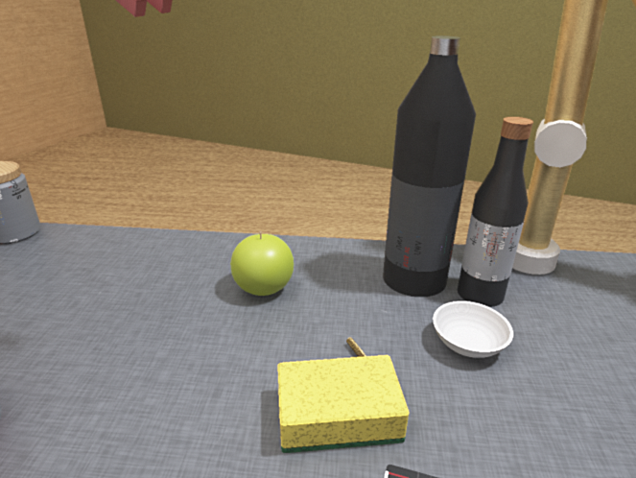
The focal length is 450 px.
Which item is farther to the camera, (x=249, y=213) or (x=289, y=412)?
(x=249, y=213)

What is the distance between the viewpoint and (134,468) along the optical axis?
0.386m

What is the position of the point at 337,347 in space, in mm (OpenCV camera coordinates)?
(22, 123, 515)

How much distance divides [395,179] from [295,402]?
11.27 inches

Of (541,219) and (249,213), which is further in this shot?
(249,213)

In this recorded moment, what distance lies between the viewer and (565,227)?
2.314 meters

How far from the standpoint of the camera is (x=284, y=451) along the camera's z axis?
39.8 cm

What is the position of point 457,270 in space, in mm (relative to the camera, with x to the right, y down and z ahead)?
(200, 45, 656)

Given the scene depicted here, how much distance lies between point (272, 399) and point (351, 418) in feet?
0.318

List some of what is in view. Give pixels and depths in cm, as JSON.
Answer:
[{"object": "sponge", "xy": [341, 404], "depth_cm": 39.8}, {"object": "bowl", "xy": [472, 328], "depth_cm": 53.9}, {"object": "jar", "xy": [2, 202], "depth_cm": 67.5}, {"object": "bottle", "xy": [428, 175], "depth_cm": 51.7}]

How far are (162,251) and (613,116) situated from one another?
8.454 ft

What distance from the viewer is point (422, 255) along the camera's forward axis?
56.8 cm

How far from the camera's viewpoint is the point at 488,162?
9.077 feet

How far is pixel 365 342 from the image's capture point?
0.524m

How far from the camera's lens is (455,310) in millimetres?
546

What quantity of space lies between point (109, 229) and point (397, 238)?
0.482 meters

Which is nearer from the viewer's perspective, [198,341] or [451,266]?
[198,341]

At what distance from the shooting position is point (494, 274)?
0.558 meters
